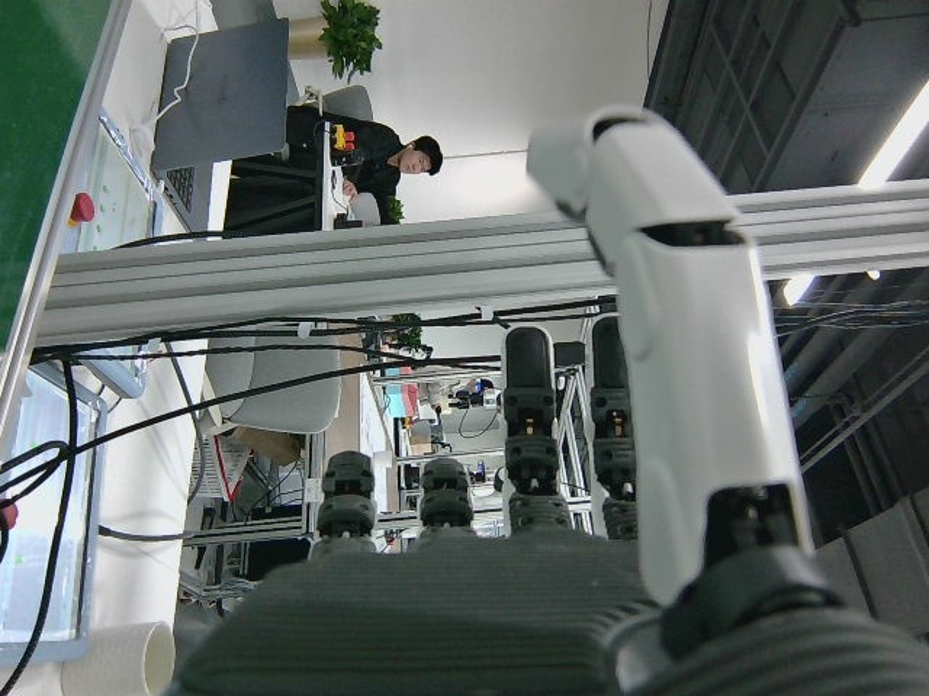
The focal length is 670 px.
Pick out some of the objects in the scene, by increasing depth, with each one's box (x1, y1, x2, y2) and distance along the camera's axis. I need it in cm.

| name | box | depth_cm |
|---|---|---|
| green board | [0, 0, 109, 349] | 33.6 |
| aluminum profile beam | [38, 180, 929, 347] | 48.4 |
| white cylindrical roll | [61, 622, 176, 696] | 75.4 |
| gray laptop | [151, 19, 289, 231] | 115.7 |

